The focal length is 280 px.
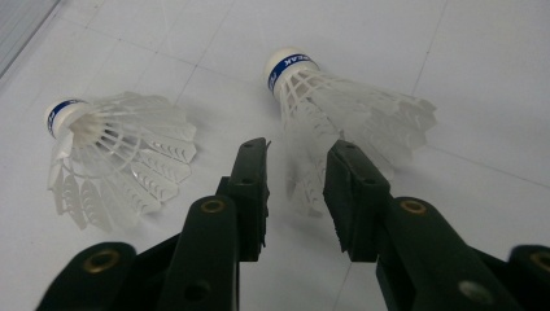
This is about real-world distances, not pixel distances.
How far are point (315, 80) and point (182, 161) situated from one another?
83 mm

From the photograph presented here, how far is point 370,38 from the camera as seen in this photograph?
0.524 feet

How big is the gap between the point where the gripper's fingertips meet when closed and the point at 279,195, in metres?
0.030

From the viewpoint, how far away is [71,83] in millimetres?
178

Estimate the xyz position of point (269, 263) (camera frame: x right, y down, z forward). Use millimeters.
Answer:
(-3, 51, 132)

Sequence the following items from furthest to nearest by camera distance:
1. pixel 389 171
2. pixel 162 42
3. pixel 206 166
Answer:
pixel 162 42, pixel 206 166, pixel 389 171

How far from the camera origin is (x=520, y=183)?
0.420ft

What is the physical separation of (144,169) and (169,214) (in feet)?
0.097

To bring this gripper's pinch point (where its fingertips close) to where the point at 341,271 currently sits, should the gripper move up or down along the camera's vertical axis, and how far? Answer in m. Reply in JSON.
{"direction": "down", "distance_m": 0.046}

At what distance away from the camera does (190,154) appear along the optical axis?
15.2 centimetres

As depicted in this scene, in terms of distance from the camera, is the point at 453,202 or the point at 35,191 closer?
the point at 453,202

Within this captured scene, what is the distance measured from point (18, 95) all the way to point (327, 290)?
220mm

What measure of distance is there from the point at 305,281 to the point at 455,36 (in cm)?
15.1

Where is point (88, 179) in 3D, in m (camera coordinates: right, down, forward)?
(-0.100, 0.013, 0.151)

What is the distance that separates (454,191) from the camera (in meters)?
0.131

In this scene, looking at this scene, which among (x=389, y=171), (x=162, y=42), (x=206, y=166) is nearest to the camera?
(x=389, y=171)

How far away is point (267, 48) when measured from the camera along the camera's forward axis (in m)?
0.166

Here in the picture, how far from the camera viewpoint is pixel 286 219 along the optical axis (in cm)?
13.7

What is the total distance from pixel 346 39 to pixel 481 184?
102 millimetres

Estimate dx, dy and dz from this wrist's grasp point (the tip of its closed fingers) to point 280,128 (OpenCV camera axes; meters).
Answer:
(-0.005, -0.021, 0.038)

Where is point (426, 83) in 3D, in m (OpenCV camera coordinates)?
(0.080, -0.038, 0.147)

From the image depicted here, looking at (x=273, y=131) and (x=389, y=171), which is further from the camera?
(x=273, y=131)

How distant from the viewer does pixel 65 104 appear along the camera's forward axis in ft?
0.473

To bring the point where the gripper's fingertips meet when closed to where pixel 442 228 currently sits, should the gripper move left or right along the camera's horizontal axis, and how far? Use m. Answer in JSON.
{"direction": "right", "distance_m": 0.029}

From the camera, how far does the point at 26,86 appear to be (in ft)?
0.597

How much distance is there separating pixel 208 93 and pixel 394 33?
11.2 centimetres
